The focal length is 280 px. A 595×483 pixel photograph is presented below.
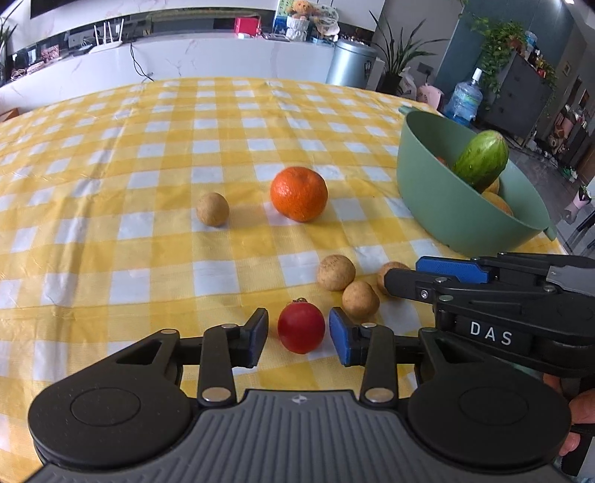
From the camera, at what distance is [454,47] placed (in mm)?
1695

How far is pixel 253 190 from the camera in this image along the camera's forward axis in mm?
247

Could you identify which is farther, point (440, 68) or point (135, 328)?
point (440, 68)

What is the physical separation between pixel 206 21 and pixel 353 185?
71.17 inches

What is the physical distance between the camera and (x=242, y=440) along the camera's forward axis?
0.143ft

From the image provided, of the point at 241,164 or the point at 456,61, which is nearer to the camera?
the point at 241,164

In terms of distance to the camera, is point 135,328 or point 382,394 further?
point 135,328

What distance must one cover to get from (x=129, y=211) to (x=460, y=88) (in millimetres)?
2631

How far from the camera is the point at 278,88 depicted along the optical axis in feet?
1.426

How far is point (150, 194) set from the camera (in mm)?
220

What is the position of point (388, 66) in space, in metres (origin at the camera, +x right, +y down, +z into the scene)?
(0.680, -1.382, 1.705)

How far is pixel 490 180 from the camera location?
0.576 ft

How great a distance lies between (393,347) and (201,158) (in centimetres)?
25.6

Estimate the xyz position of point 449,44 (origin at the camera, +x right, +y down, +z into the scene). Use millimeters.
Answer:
(1331, -1798, 1679)

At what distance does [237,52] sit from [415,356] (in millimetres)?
1723

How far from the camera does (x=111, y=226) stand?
19.0cm

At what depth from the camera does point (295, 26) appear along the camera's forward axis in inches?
52.59

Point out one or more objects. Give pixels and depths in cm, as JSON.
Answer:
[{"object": "small tan longan", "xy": [212, 209], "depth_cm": 19.9}, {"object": "desk", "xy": [111, 207], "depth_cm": 20.1}, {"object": "bumpy-skinned mandarin", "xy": [299, 193], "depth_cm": 20.7}, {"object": "glossy red cherry tomato", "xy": [301, 327], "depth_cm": 15.2}]
